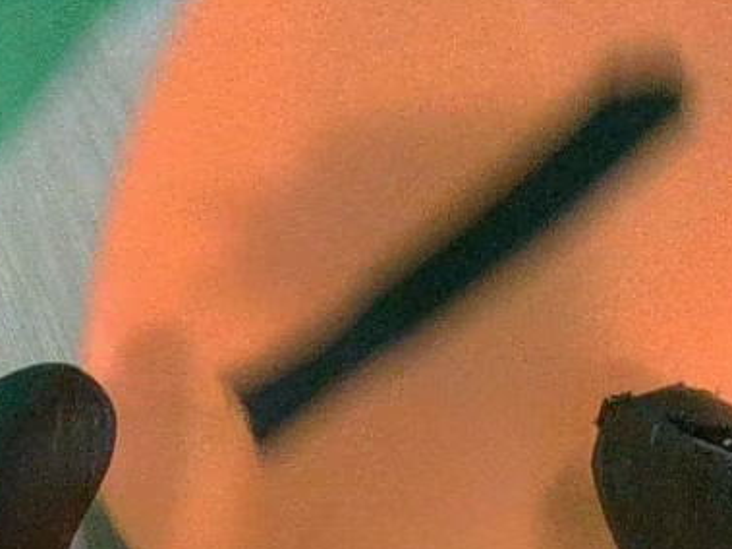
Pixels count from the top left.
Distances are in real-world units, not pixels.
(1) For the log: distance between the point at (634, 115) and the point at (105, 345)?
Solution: 0.118 m
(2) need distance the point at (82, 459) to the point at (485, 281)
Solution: 0.072 m
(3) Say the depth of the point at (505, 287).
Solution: 0.131 m
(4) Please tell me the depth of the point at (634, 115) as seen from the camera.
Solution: 0.133 m
